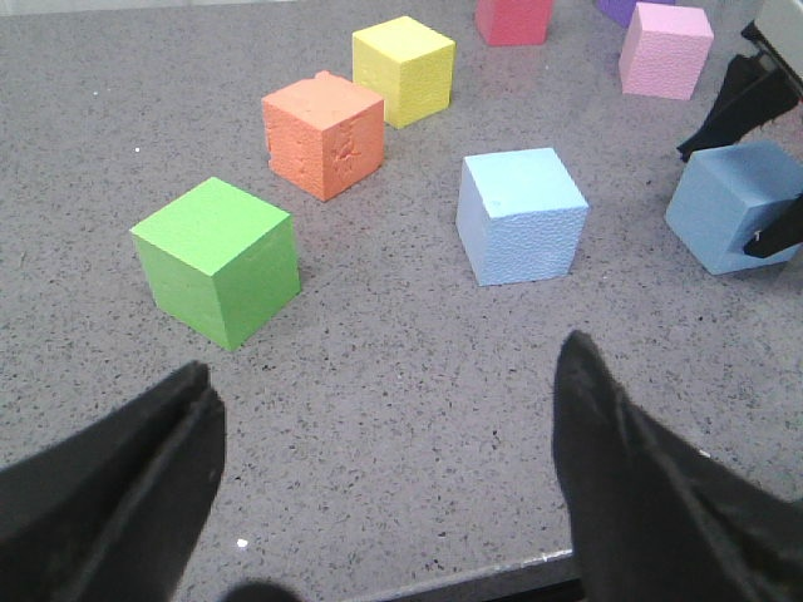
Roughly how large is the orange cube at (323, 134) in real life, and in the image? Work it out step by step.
True size ≈ 9.6 cm
Endpoints: (323, 72), (323, 200)
Size in pixels = 200 − 72 = 128 px
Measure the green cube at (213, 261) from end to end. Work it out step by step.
True size ≈ 9.0 cm
Endpoints: (162, 308), (273, 207)
Size in pixels = √((273 − 162)² + (308 − 207)²) = 150 px
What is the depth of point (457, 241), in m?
0.420
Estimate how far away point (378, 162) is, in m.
0.469
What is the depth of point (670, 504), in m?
0.078
